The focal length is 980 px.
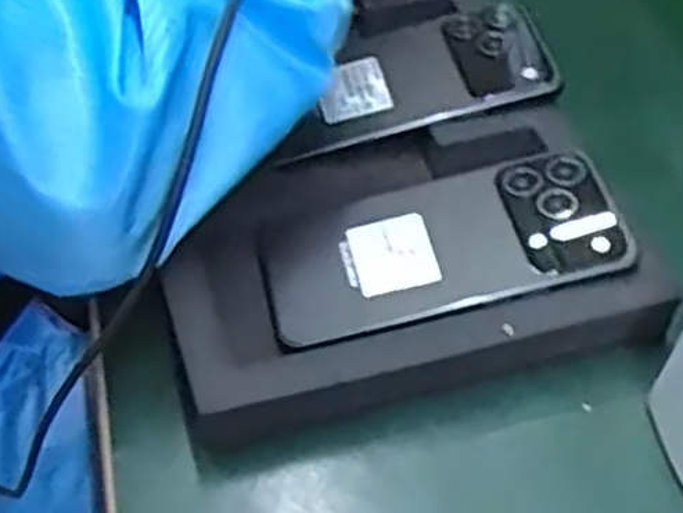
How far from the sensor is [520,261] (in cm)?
43.0

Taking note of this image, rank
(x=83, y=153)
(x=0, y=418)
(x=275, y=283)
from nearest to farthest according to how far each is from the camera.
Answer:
1. (x=83, y=153)
2. (x=275, y=283)
3. (x=0, y=418)

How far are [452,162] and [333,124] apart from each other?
64mm

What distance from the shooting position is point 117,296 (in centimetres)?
41.2

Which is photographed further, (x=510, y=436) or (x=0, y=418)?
(x=0, y=418)

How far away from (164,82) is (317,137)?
0.465 ft

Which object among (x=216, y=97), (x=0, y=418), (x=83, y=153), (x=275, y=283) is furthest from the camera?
(x=0, y=418)

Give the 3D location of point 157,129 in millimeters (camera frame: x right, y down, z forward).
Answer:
(-71, -48, 375)

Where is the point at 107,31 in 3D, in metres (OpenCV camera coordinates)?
(-0.086, -0.082, 0.362)

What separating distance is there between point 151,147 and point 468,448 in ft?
0.59

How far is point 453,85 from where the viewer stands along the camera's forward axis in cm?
50.7

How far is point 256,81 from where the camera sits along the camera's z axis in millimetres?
408

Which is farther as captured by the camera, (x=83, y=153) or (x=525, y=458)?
(x=525, y=458)

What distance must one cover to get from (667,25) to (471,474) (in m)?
0.30

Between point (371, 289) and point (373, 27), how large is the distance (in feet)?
0.56

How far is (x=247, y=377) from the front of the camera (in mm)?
399

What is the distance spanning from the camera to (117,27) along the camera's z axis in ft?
1.20

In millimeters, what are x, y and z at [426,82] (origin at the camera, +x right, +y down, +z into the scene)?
(42, -87, 510)

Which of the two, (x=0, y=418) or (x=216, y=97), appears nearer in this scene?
(x=216, y=97)

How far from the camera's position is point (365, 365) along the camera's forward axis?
1.343ft

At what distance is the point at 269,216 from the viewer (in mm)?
466

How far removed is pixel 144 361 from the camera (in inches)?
16.37

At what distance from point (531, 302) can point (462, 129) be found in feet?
0.38
